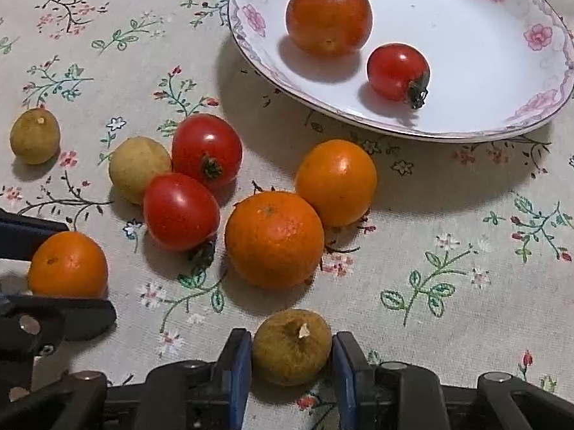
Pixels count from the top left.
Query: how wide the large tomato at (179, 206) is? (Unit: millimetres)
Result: 29 mm
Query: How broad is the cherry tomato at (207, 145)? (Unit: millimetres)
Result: 29 mm
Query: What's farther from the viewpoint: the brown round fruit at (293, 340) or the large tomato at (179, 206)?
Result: The large tomato
